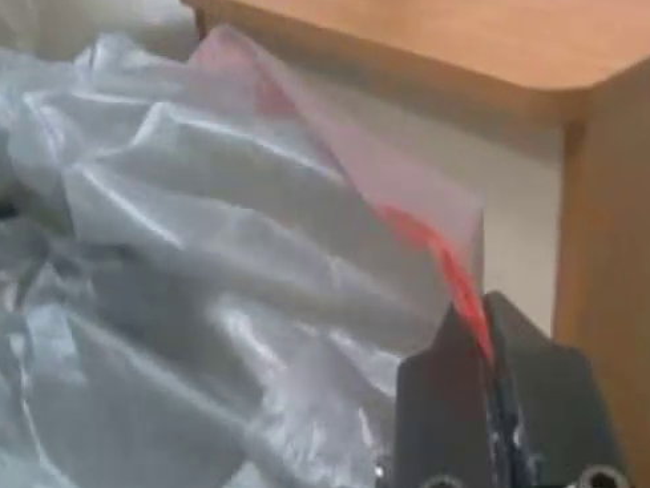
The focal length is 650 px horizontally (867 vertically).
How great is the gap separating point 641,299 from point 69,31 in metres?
0.484

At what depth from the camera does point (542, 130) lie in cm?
31.3

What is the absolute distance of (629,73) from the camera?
304 millimetres

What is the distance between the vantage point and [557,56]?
12.81 inches

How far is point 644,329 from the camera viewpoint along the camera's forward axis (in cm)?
38.0

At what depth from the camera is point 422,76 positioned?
354mm

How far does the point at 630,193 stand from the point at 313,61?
0.227 meters

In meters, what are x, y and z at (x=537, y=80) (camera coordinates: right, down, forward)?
(0.100, -0.058, 0.300)

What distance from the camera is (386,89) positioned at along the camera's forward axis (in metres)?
0.407

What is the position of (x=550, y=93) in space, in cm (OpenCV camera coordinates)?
(10.4, -5.2, 29.0)

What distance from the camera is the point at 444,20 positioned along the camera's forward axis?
405 millimetres

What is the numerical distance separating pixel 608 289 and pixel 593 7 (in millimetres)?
143

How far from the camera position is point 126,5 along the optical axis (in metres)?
0.617

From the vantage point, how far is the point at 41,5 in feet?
1.720

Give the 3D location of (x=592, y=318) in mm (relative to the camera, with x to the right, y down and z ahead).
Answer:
(146, 30, 337)
